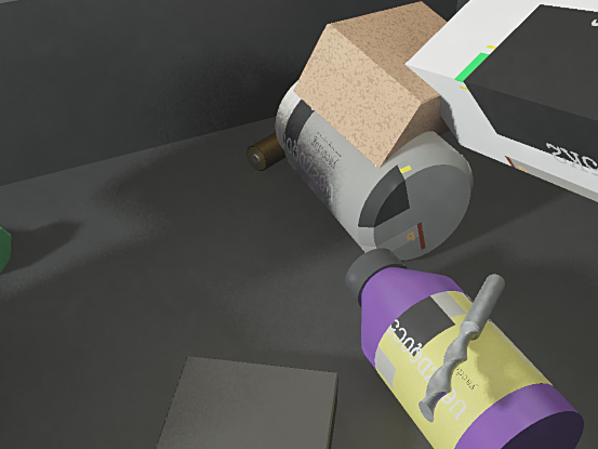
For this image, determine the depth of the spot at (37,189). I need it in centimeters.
49.3
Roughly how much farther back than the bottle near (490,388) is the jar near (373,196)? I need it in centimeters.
9.3
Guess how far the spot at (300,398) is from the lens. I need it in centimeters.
33.7
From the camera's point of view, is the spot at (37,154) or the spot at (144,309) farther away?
spot at (37,154)
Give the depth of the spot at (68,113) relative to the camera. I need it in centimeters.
48.8
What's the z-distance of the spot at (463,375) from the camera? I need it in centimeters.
31.1
